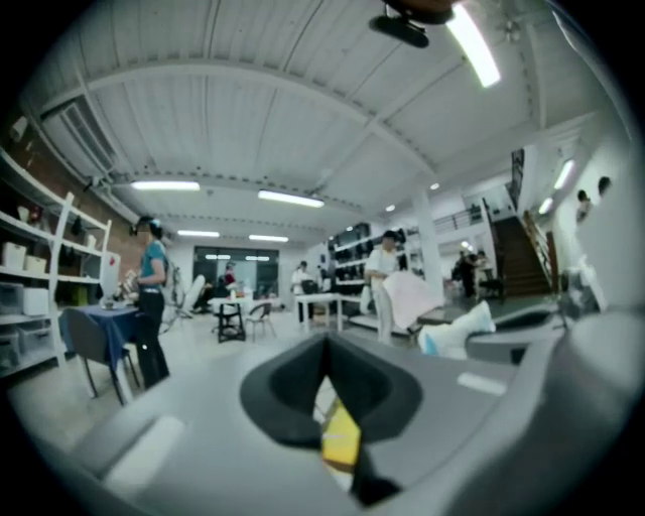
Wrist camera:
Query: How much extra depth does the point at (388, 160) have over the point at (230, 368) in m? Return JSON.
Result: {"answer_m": 0.7}
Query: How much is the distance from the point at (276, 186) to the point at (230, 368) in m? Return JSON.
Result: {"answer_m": 3.0}
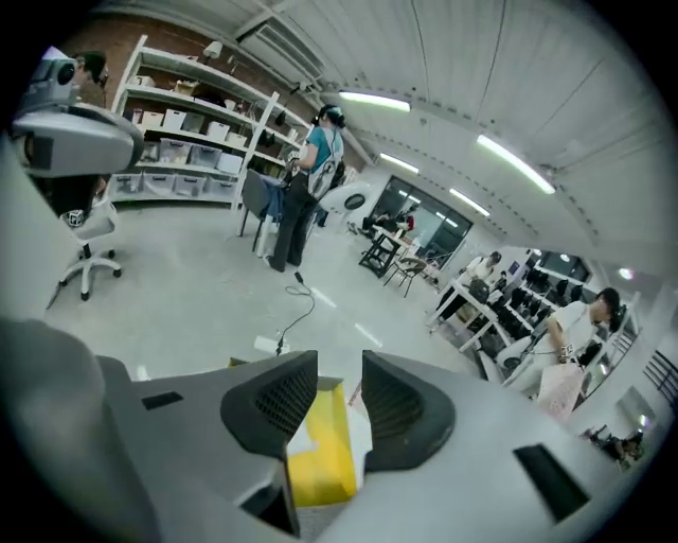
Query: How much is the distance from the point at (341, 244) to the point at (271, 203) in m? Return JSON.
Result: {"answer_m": 2.3}
